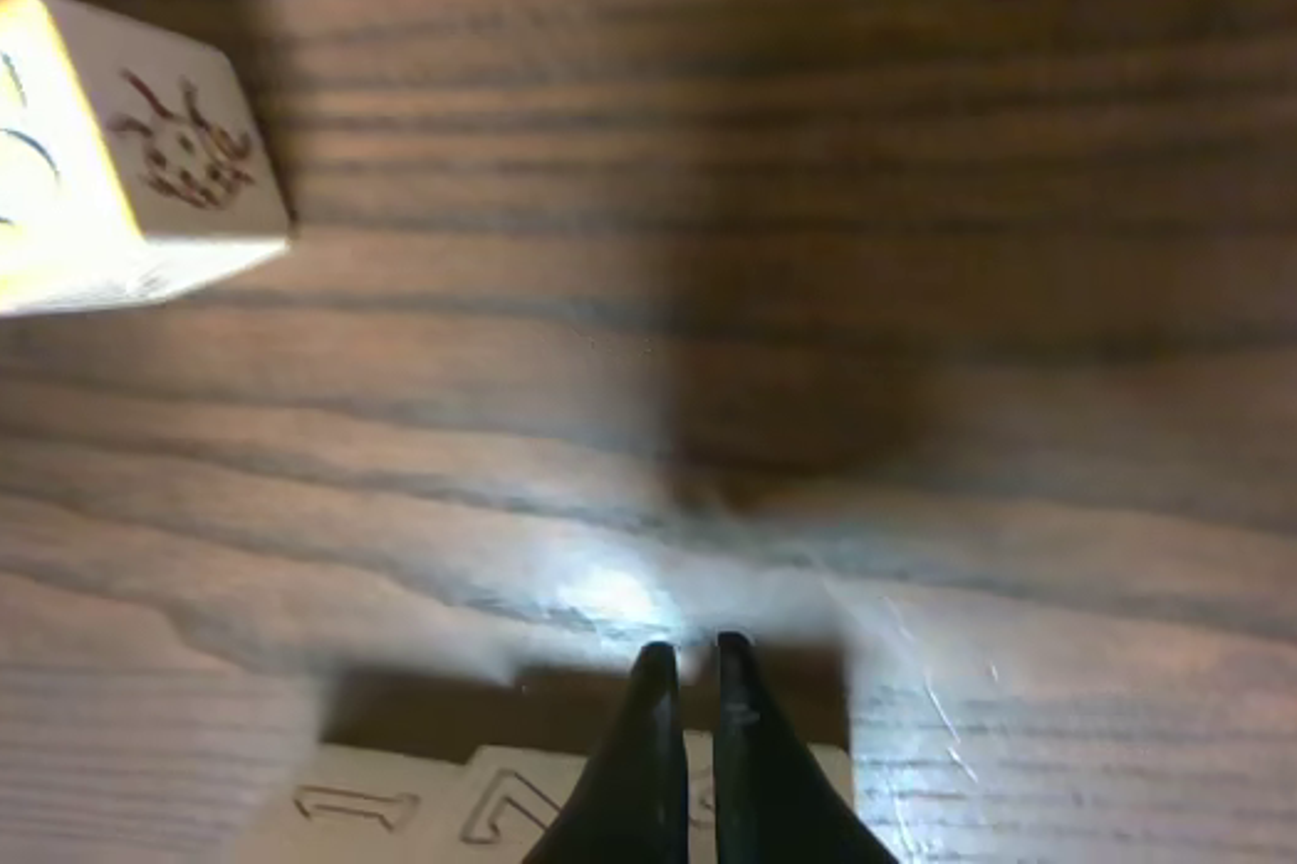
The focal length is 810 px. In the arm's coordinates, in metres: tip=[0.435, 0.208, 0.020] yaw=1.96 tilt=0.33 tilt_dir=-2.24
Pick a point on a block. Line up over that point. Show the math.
Block: at (82, 184)
Spot straight below the gripper: (702, 623)
Gap right in the picture ≈ -0.067 m
Gap up in the picture ≈ 0.060 m
Picture right, in the arm's axes = (cos(yaw), sin(yaw)) = (cos(1.96), sin(1.96)) = (-0.379, 0.925)
Picture up, in the arm's axes = (-sin(yaw), cos(yaw)) = (-0.925, -0.379)
Move = gap right × picture right + gap up × picture up = -0.067 × (-0.379, 0.925) + 0.060 × (-0.925, -0.379) = (-0.030, -0.085) m
New position = tip + move = (0.435, 0.208) + (-0.030, -0.085) = (0.405, 0.123) m
Distance to move = √((-0.030)² + (-0.085)²) = 0.090 m
Lined up before the move (within 0.02 m)? 0.090 ≥ 0.02, so no
